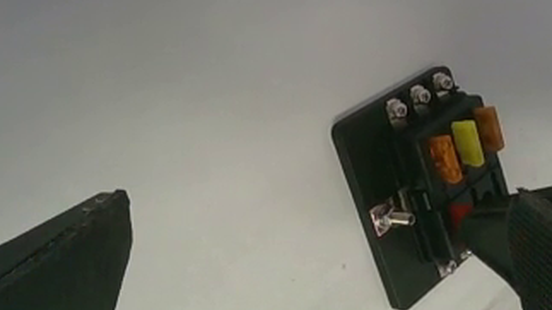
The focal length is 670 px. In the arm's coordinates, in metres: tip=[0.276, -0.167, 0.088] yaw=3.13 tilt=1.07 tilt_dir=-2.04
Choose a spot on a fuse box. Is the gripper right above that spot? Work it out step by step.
Fuse box: pixel (405, 211)
Spot straight below the gripper: (138, 182)
Offset right in the picture ≈ 0.110 m
Offset up in the picture ≈ -0.016 m
Picture right, in the arm's axes = (cos(yaw), sin(yaw)) = (cos(3.13), sin(3.13)) = (-1.000, 0.012)
Picture up, in the arm's axes = (-sin(yaw), cos(yaw)) = (-0.012, -1.000)
Move = offset right × picture right + offset up × picture up = 0.110 × (-1.000, 0.012) + (-0.016) × (-0.012, -1.000) = (-0.110, 0.017) m
Target = tip + move = (0.276, -0.167) + (-0.110, 0.017) = (0.166, -0.150) m
Length of the move = √((-0.110)² + 0.017²) = 0.111 m
Lined up (within 0.02 m)? 0.111 ≥ 0.02, so no
